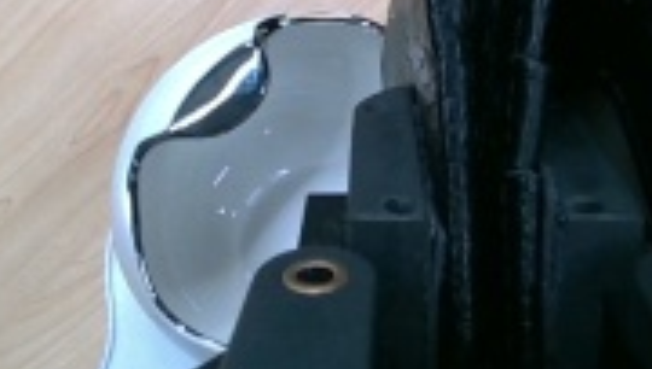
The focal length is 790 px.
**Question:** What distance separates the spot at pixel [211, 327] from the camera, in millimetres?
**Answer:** 299 millimetres.

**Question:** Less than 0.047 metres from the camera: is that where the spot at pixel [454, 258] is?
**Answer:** No.

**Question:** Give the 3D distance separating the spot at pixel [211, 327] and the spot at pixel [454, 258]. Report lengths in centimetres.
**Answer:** 23.1 centimetres.

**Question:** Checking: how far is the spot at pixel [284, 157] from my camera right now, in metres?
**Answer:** 0.346 metres.

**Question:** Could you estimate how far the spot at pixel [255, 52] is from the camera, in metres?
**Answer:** 0.264 metres.

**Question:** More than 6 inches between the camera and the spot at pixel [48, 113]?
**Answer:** Yes.

